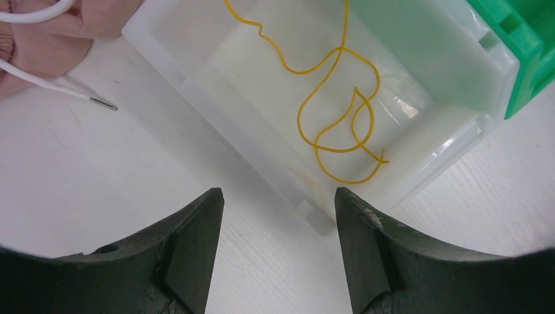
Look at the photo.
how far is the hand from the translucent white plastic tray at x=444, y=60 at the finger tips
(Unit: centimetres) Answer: roughly 11 centimetres
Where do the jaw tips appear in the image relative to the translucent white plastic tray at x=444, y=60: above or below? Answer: The jaw tips appear below the translucent white plastic tray at x=444, y=60 in the image.
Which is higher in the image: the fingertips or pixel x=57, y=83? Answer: In the image, pixel x=57, y=83 appears higher than the fingertips.
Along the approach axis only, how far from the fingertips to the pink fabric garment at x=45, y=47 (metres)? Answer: Approx. 0.09 metres.
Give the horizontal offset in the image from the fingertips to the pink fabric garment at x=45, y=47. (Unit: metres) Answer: From here, 0.15 metres to the left.
